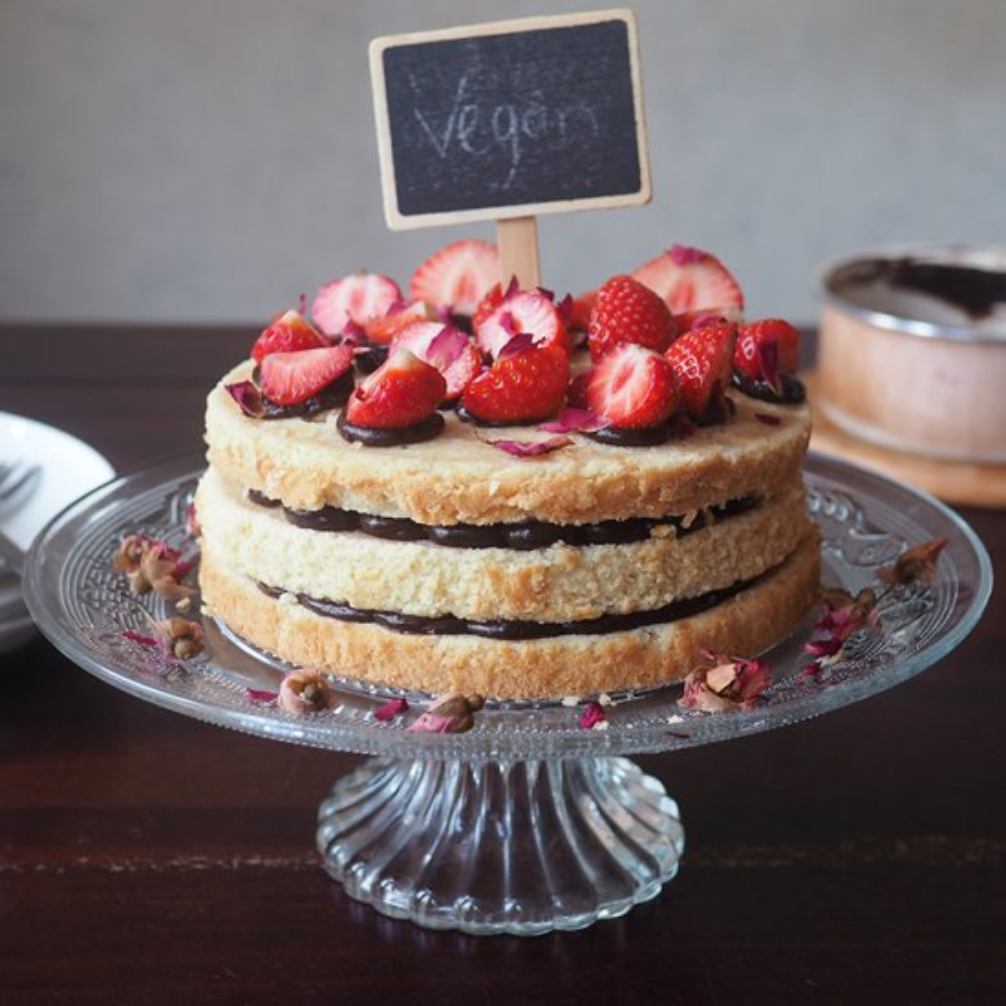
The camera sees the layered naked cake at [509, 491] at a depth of 70.8 centimeters.
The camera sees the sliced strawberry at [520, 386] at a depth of 73.5 centimeters.
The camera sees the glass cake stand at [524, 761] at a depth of 77.5 centimeters.
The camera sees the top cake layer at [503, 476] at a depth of 70.6 centimeters.
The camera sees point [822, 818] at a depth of 79.4 centimeters.
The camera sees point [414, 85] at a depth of 77.5 centimeters.
